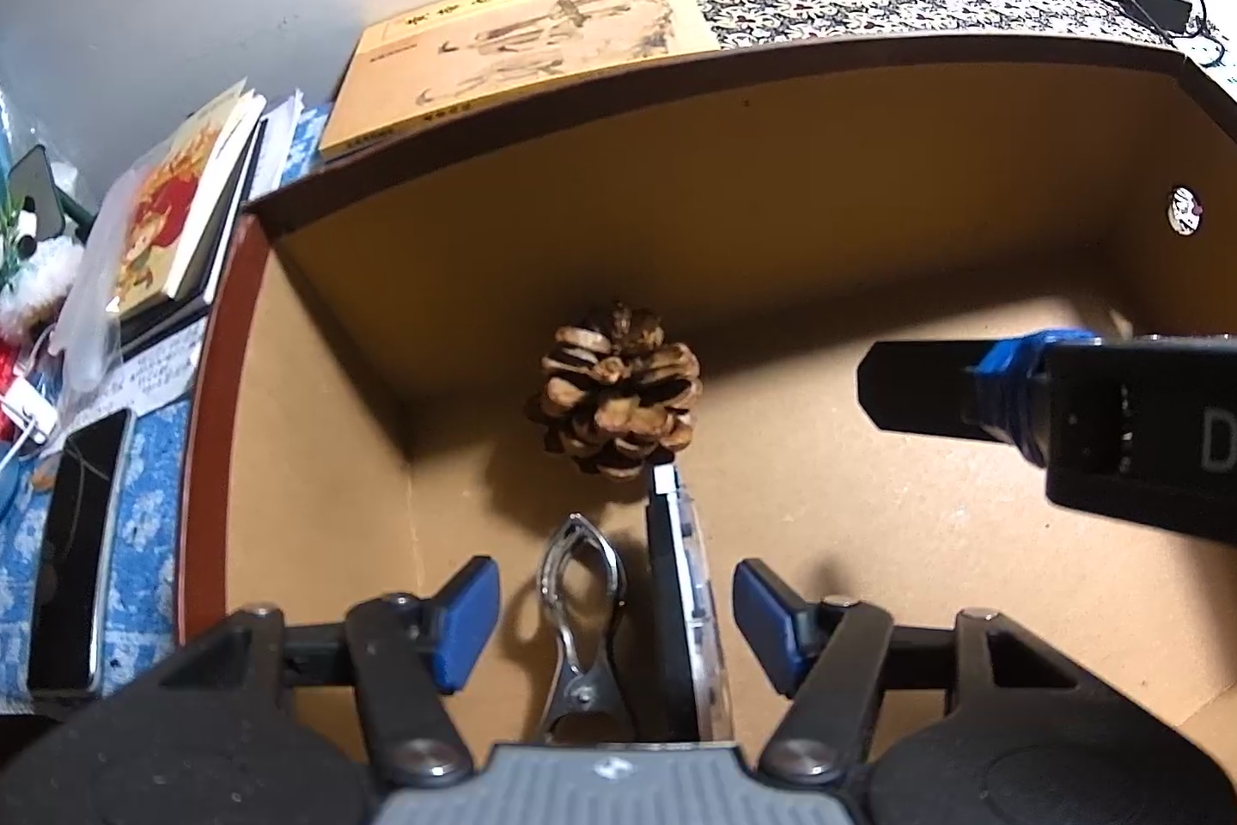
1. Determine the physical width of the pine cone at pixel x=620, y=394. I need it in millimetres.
45 millimetres
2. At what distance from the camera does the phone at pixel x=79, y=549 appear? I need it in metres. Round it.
0.24 metres
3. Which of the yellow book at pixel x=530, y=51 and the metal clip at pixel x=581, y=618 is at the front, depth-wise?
the metal clip
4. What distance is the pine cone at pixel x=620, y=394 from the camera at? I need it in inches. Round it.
7 inches
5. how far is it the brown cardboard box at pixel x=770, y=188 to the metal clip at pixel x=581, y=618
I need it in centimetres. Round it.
14 centimetres
